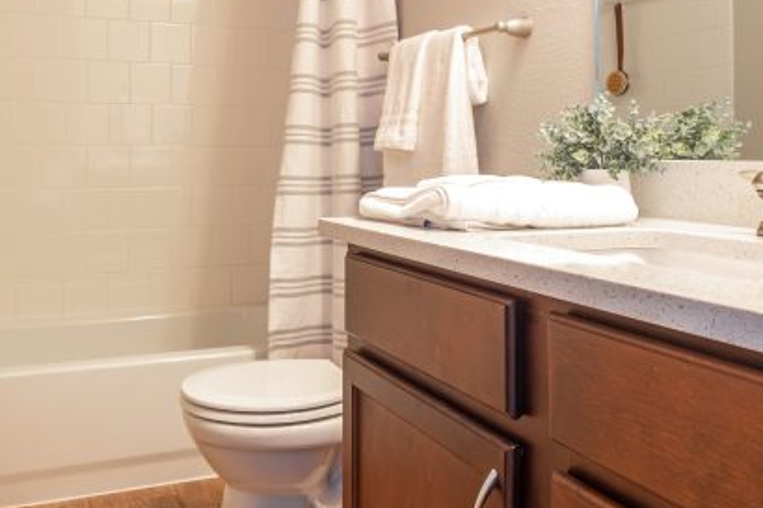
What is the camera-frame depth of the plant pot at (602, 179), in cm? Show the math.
Edges: (579, 175), (632, 186)
Real span parallel to the image plane ≈ 9.4 cm
Apparent span = √((632 − 579)² + (186 − 175)²) = 54 px
Focal length ≈ 790 px
Depth = focal length × real span ÷ apparent span = 790 × 9.4 ÷ 54 = 137.5 cm
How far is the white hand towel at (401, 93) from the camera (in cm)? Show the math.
Edges: (411, 37), (394, 152)
Real span parallel to the image plane ≈ 27.7 cm
Apparent span = √((411 − 394)² + (152 − 37)²) = 116 px
Depth = focal length × real span ÷ apparent span = 790 × 27.7 ÷ 116 = 188.6 cm
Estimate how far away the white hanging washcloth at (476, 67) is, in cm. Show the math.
Edges: (472, 37), (481, 106)
Real span parallel to the image plane ≈ 15.9 cm
Apparent span = √((481 − 472)² + (106 − 37)²) = 70 px
Depth = focal length × real span ÷ apparent span = 790 × 15.9 ÷ 70 = 179.4 cm
